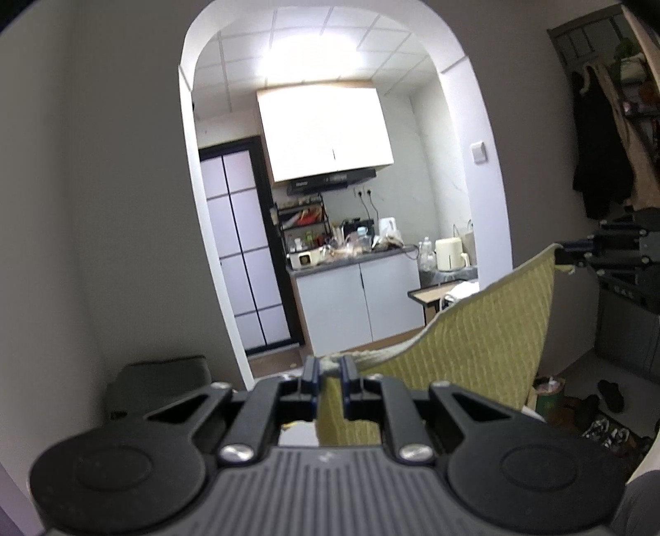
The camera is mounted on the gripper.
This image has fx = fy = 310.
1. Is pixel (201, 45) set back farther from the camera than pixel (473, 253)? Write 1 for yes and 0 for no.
0
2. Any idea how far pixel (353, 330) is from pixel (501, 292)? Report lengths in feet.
~7.1 feet
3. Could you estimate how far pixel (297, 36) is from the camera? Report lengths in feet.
~4.3 feet
